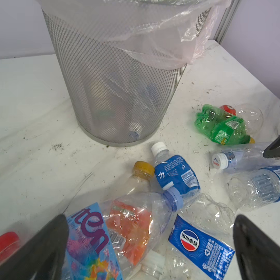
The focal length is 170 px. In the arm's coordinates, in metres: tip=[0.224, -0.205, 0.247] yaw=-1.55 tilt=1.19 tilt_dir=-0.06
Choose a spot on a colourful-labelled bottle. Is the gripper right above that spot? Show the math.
Colourful-labelled bottle: pixel (89, 241)
Where the gripper would land: (126, 262)
Gap right in the picture ≈ -0.046 m
Gap up in the picture ≈ 0.016 m
Picture right, in the arm's axes = (cos(yaw), sin(yaw)) = (cos(-1.55), sin(-1.55)) = (0.021, -1.000)
Picture up, in the arm's axes = (-sin(yaw), cos(yaw)) = (1.000, 0.021)
Move = gap right × picture right + gap up × picture up = -0.046 × (0.021, -1.000) + 0.016 × (1.000, 0.021) = (0.015, 0.046) m
Goal = tip + move = (0.224, -0.205) + (0.015, 0.046) = (0.239, -0.159) m
Distance to move = √(0.015² + 0.046²) = 0.048 m
Lined up (within 0.02 m)? 0.048 ≥ 0.02, so no
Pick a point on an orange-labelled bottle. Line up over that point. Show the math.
Orange-labelled bottle: pixel (132, 222)
Where the gripper would land: (126, 262)
Gap right in the picture ≈ 0.006 m
Gap up in the picture ≈ 0.044 m
Picture right, in the arm's axes = (cos(yaw), sin(yaw)) = (cos(-1.55), sin(-1.55)) = (0.021, -1.000)
Picture up, in the arm's axes = (-sin(yaw), cos(yaw)) = (1.000, 0.021)
Move = gap right × picture right + gap up × picture up = 0.006 × (0.021, -1.000) + 0.044 × (1.000, 0.021) = (0.044, -0.005) m
Goal = tip + move = (0.224, -0.205) + (0.044, -0.005) = (0.268, -0.210) m
Distance to move = √(0.044² + (-0.005)²) = 0.044 m
Lined up before the move (within 0.02 m)? 0.044 ≥ 0.02, so no
